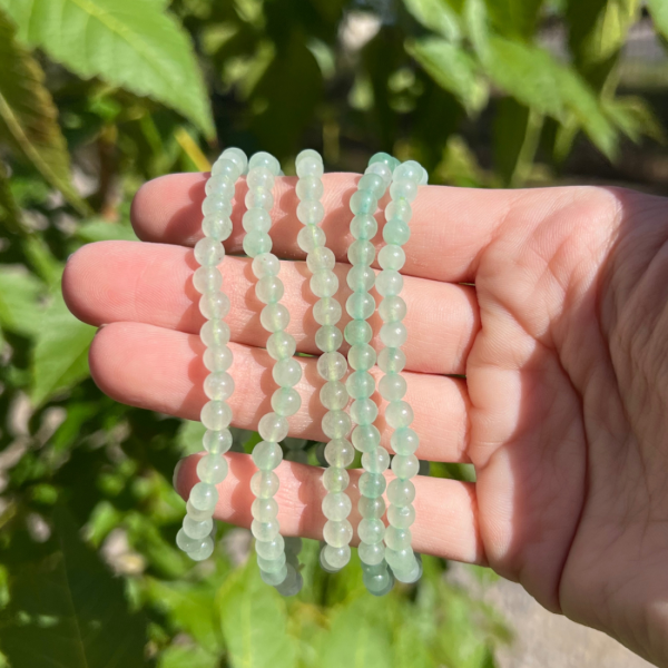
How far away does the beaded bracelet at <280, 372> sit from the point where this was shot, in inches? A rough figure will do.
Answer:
8 inches
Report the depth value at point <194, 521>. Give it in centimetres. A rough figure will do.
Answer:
19 centimetres
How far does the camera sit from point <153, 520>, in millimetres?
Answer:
231 millimetres
